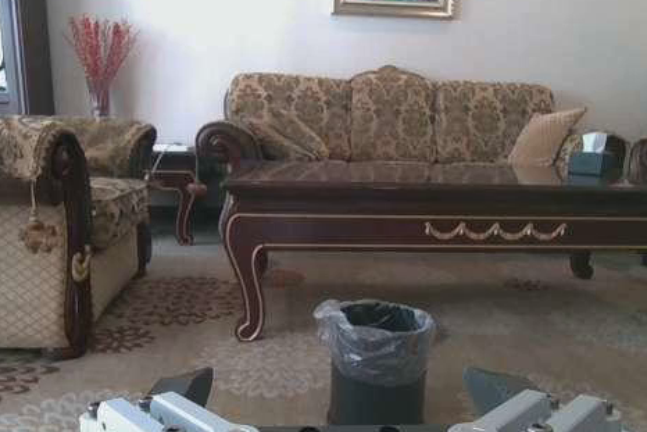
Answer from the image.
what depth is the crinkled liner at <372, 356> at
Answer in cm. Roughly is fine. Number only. 112
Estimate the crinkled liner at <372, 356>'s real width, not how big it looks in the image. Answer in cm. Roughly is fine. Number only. 24
